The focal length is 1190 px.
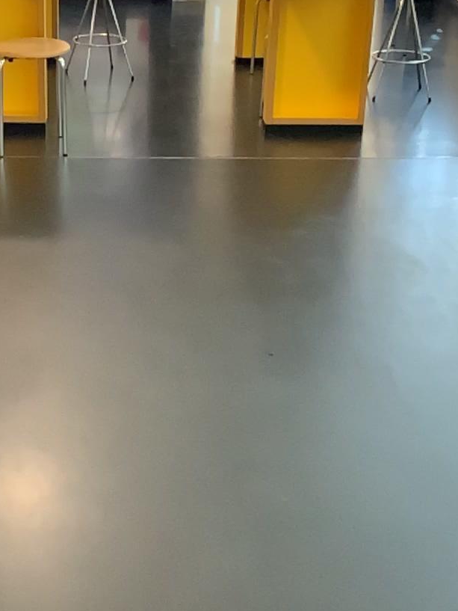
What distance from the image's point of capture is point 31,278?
3.89 metres

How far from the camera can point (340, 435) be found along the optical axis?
3074 millimetres

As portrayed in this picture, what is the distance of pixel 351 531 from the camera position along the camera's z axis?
270 cm

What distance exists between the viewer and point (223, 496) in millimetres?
2800

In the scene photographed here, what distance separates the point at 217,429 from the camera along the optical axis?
3078 millimetres

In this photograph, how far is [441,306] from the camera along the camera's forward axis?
3832 mm

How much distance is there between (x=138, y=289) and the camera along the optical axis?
385 cm

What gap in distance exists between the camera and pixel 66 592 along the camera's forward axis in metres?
2.45
